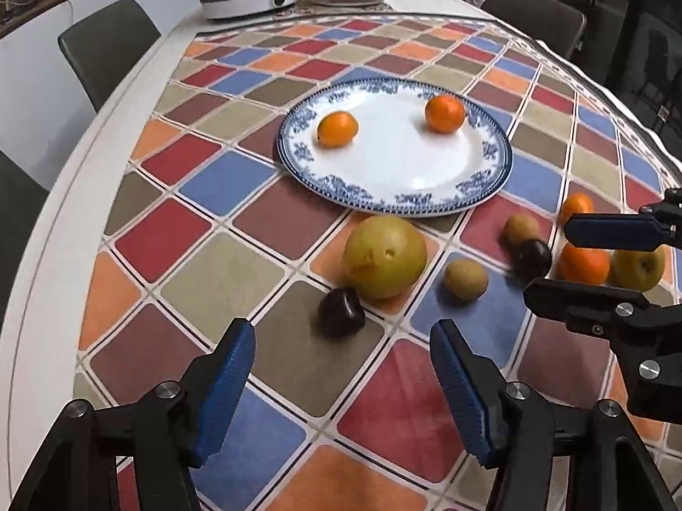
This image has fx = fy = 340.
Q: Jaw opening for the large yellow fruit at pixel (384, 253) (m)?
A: 0.046 m
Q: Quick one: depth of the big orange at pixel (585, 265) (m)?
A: 0.184 m
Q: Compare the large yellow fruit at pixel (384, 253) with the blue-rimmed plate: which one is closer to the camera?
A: The large yellow fruit
